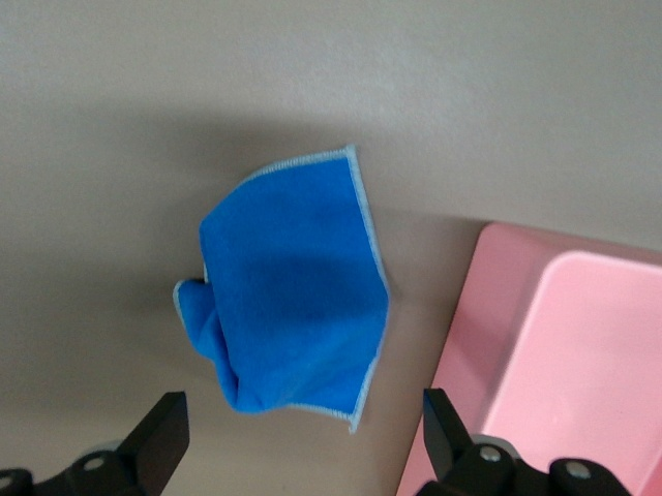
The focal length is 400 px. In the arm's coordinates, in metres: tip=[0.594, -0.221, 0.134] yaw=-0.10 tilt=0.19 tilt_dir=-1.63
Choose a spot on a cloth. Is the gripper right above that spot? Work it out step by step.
Cloth: at (295, 311)
Where the gripper would land: (314, 290)
Error right in the image ≈ -0.011 m
Error up in the image ≈ -0.008 m
Image right, in the arm's axes = (cos(yaw), sin(yaw)) = (cos(-0.10), sin(-0.10)) = (0.995, -0.100)
Image up, in the arm's axes = (-sin(yaw), cos(yaw)) = (0.100, 0.995)
Move = error right · image right + error up · image up = -0.011 · (0.995, -0.100) + (-0.008) · (0.100, 0.995) = (-0.012, -0.007) m
Target = tip + move = (0.594, -0.221) + (-0.012, -0.007) = (0.582, -0.228) m
Length of the move = √((-0.012)² + (-0.007)²) = 0.014 m
Lined up (within 0.02 m)? 0.014 < 0.02, so yes
